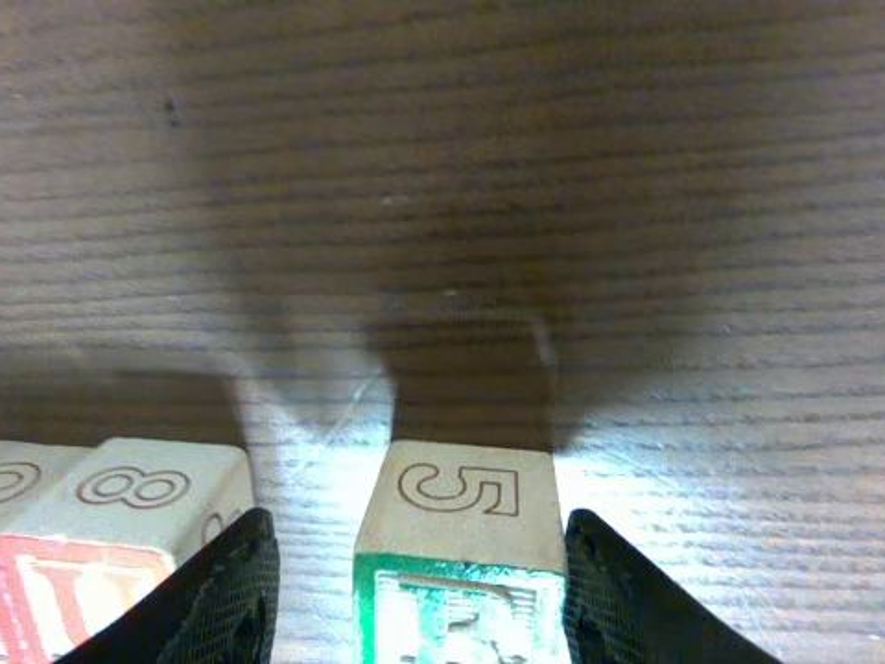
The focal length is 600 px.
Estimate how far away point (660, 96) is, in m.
0.085
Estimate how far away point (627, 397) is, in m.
0.102
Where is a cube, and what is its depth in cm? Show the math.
Position in the image: (458, 550)
Edge pixels: (356, 552), (563, 552)
Size in pixels = 563 - 356 = 207 px
True size ≈ 2.9 cm
Depth = focal length * true size / size in pixels = 600 * 2.9 / 207 = 8.4 cm
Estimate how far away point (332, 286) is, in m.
0.102
